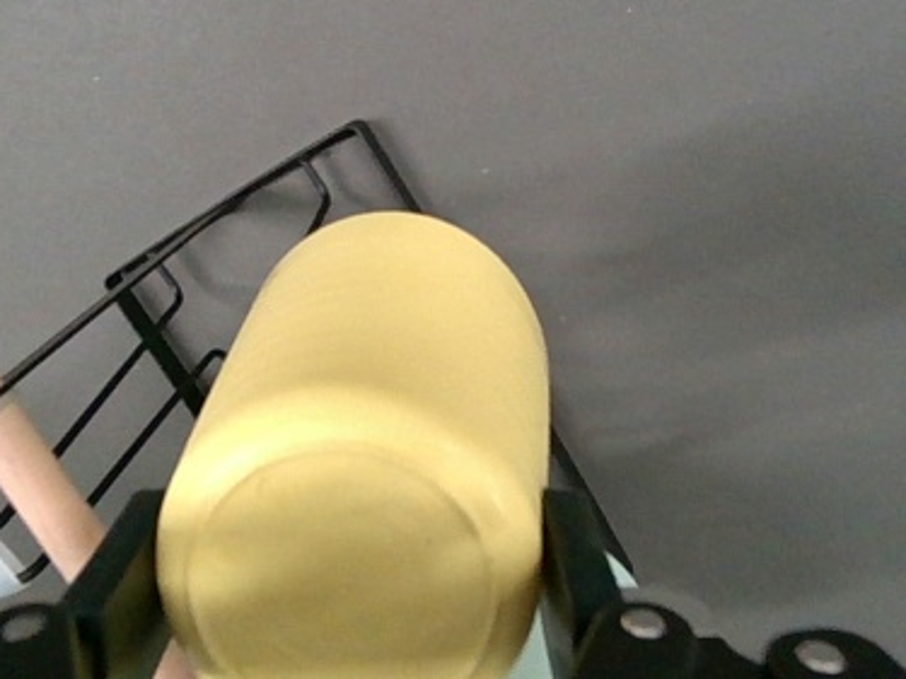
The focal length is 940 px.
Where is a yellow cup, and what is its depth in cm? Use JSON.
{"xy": [349, 527], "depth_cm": 13.1}
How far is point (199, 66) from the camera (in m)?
0.366
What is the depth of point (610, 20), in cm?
33.5
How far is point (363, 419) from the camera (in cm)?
13.0
